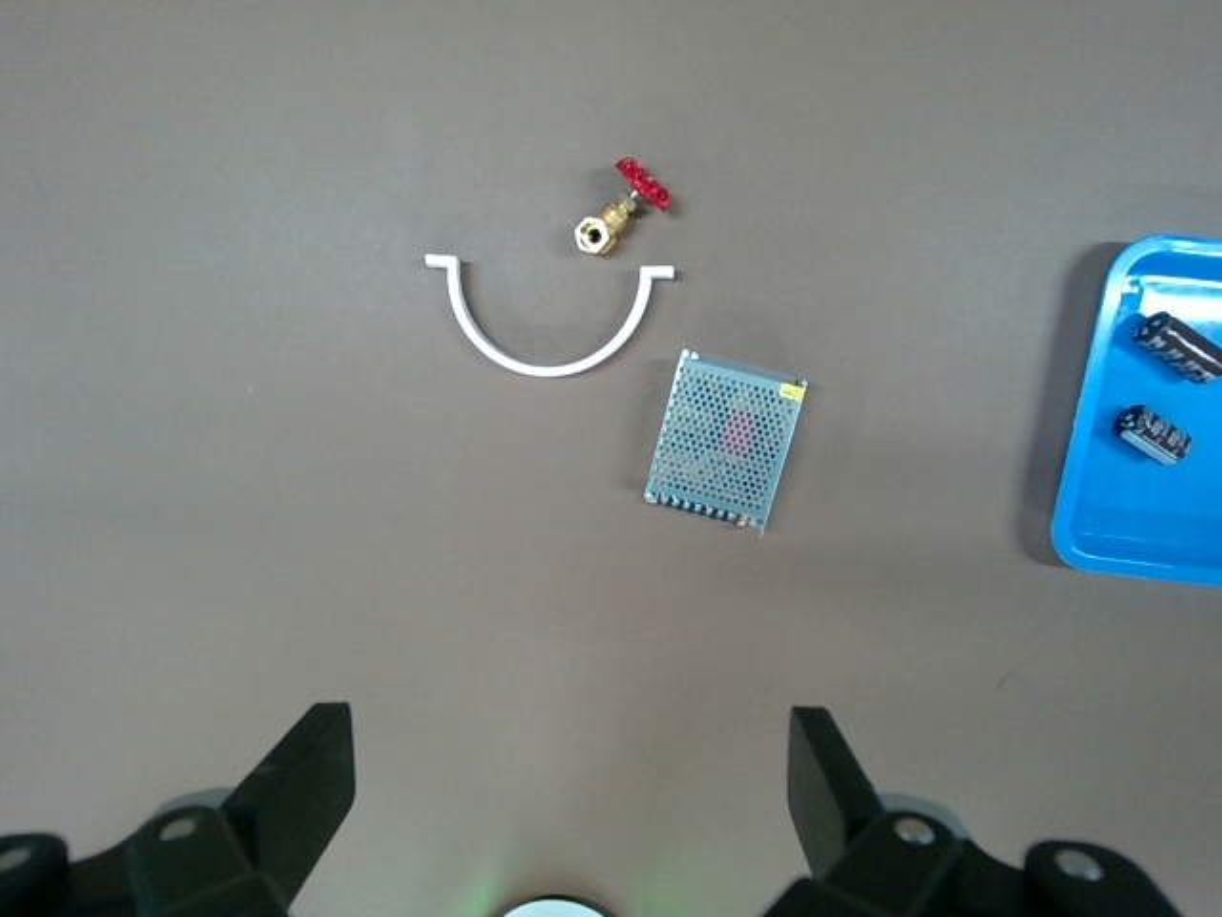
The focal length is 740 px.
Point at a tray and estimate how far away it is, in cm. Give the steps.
Pixel: (1108, 518)
Edge pixels: (1136, 241), (1136, 575)
Size in pixels = 575 - 241 = 334 px
Actual size ≈ 26.3 cm
Depth = focal length · actual size / size in pixels = 740 · 26.3 / 334 = 58.3 cm
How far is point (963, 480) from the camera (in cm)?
61.8
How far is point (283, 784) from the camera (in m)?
0.119
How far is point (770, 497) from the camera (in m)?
0.598
